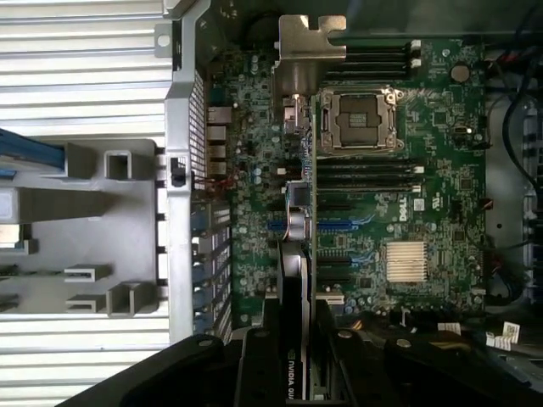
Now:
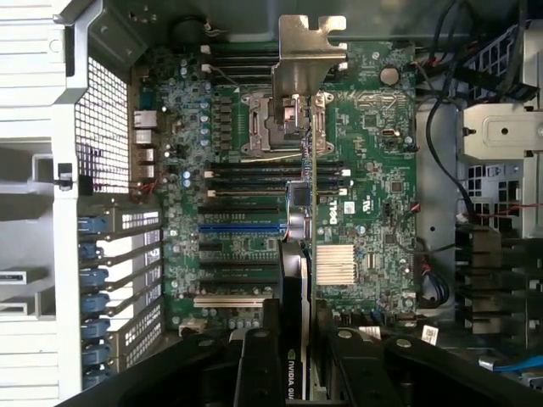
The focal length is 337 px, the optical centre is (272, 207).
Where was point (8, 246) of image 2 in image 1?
[72, 243]
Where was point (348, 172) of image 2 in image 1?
[421, 169]
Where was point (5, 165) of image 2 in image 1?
[74, 162]
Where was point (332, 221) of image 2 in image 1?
[401, 218]
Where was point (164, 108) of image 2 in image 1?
[235, 105]
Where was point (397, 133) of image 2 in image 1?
[469, 130]
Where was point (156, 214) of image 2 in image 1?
[228, 211]
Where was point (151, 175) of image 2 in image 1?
[223, 172]
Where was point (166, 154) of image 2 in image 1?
[237, 151]
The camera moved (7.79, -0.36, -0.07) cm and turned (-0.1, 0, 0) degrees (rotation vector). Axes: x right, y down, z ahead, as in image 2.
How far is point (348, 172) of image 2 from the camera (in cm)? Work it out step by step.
In image 1: (421, 169)
Lens distortion: small
Corrected for the turn = (421, 169) rotated by (0.1, 0, 0) degrees = (421, 168)
Shift in x = 421 − 348 = 73 px
Pixels from centre = 421 − 272 = 149 px
Depth = (focal length × move right − pixels from centre × move ahead) / shift = (337 × 7.79 − 149 × (-0.07)) / 73 = (2625.23 − (-10.43)) / 73 = 2635.66 / 73 = 36.1 cm
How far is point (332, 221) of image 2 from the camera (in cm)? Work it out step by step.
In image 1: (401, 218)
Lens distortion: small
Corrected for the turn = (401, 218) rotated by (0.1, 0, 0) degrees = (401, 217)
Shift in x = 401 − 332 = 69 px
Pixels from centre = 401 − 272 = 129 px
Depth = (focal length × move right − pixels from centre × move ahead) / shift = (337 × 7.79 − 129 × (-0.07)) / 69 = (2625.23 − (-9.03)) / 69 = 2634.26 / 69 = 38.2 cm
